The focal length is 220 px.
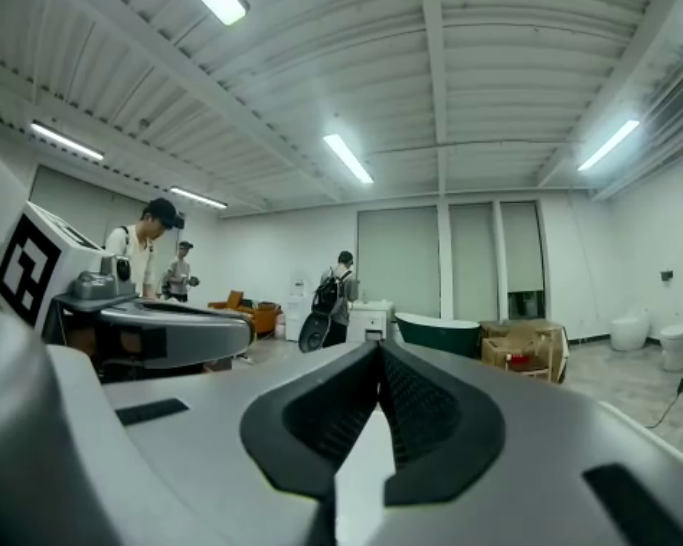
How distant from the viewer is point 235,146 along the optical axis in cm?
263.8

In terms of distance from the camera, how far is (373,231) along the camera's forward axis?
409.9 centimetres

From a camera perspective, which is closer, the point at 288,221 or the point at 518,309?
the point at 518,309

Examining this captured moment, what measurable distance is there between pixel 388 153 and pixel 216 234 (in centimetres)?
515.4

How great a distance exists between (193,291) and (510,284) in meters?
6.92

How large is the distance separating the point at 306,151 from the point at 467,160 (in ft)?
7.69

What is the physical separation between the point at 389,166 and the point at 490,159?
1.53 metres

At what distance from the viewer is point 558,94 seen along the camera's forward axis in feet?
3.17

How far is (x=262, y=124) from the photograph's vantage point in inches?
83.69

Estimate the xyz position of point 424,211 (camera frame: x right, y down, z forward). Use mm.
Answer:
(1518, -1132, 3698)

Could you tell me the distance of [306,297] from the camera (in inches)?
173.62

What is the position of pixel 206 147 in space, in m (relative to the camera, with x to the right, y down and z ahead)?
(-2.018, -1.684, 2.654)

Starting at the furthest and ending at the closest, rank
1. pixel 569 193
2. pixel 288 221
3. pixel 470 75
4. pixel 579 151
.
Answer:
pixel 288 221 → pixel 569 193 → pixel 579 151 → pixel 470 75

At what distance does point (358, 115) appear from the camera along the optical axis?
195.1 cm

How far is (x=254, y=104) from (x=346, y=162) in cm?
120.5

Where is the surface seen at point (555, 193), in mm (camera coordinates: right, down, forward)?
(3710, -1268, 2502)

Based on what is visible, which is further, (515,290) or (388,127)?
(515,290)

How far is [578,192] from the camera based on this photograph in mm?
2269

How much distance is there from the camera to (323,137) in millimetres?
1907

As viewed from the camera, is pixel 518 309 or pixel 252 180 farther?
pixel 252 180

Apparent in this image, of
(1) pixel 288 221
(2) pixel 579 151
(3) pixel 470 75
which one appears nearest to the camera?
(3) pixel 470 75

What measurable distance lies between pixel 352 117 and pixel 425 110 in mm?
797

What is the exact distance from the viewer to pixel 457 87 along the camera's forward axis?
4.354ft
